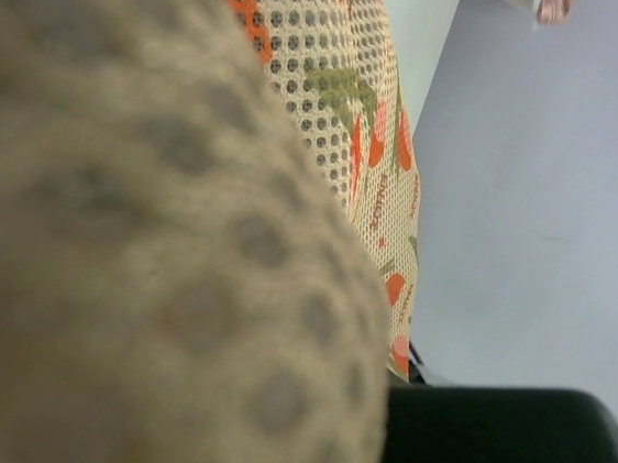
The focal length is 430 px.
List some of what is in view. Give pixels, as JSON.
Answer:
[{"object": "mesh", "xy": [166, 255]}]

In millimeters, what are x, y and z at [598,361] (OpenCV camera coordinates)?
(473, 212, 694)

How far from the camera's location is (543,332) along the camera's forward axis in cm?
72.1

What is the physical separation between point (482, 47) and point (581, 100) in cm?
15.8

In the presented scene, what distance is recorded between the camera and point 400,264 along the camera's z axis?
20.8 cm

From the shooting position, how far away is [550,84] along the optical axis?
2.039 feet

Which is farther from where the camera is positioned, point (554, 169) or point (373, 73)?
point (554, 169)

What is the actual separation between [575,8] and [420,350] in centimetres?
60.1

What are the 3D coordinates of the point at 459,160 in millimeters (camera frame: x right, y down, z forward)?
(242, -115, 702)

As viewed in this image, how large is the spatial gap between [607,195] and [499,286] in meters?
0.21

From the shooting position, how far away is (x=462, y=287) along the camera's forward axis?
0.76 metres

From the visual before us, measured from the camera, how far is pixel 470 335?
0.78 m

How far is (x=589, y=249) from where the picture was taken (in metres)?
0.66

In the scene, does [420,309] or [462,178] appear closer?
[462,178]

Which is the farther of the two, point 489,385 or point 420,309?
point 420,309

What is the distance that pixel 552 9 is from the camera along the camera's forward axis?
1.433 feet

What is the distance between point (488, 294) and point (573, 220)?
0.18 m

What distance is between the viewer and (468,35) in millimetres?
646
